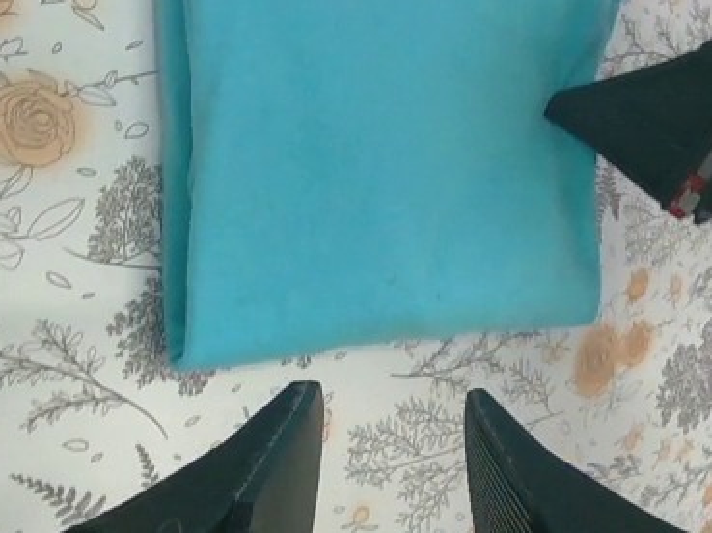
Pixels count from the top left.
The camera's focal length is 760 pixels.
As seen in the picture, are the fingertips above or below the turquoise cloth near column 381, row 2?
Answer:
In the picture, the fingertips are below the turquoise cloth near column 381, row 2.
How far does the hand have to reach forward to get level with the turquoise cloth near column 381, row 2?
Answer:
About 19.5 cm along the axis.
